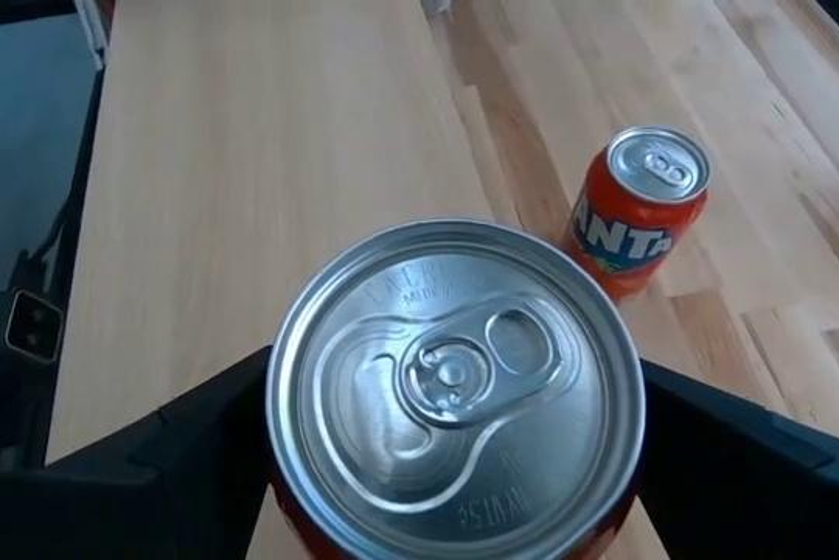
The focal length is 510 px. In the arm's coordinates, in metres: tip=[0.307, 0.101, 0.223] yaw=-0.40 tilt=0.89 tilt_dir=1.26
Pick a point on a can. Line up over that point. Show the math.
Can: at (457, 389)
Where the gripper would land: (455, 366)
Offset right in the picture ≈ 0.000 m
Offset up in the picture ≈ -0.014 m
Picture right, in the arm's axes = (cos(yaw), sin(yaw)) = (cos(-0.40), sin(-0.40)) = (0.921, -0.389)
Picture up, in the arm's axes = (-sin(yaw), cos(yaw)) = (0.389, 0.921)
Move = offset right × picture right + offset up × picture up = 0.000 × (0.921, -0.389) + (-0.014) × (0.389, 0.921) = (-0.005, -0.013) m
Target = tip + move = (0.307, 0.101) + (-0.005, -0.013) = (0.302, 0.088) m
Length of the move = √((-0.005)² + (-0.013)²) = 0.014 m
Lined up before the move (within 0.02 m)? 0.014 < 0.02, so yes
